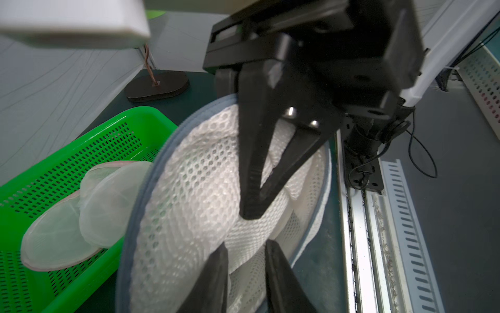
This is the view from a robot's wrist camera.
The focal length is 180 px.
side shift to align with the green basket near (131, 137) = 11.1 inches to the left
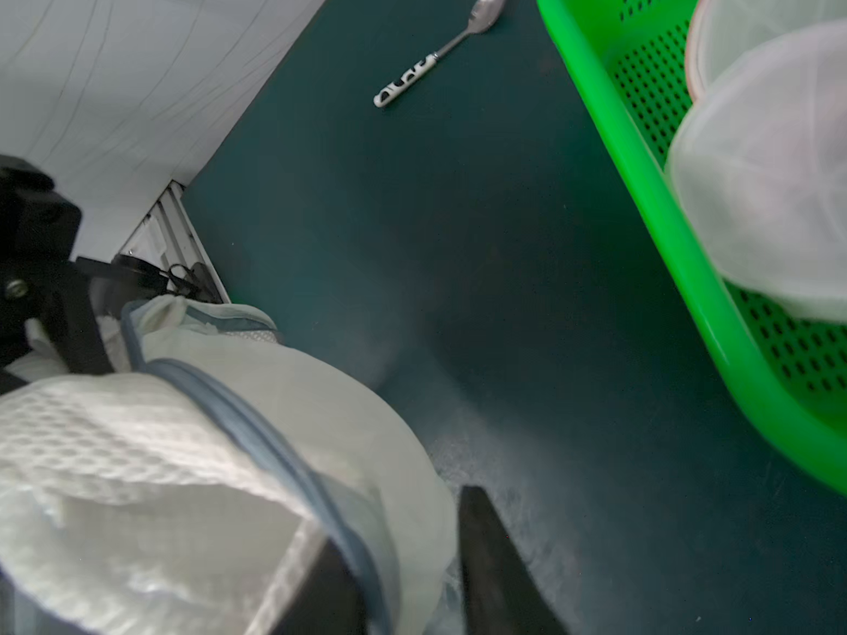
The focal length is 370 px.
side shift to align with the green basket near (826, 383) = 9.7 inches to the right
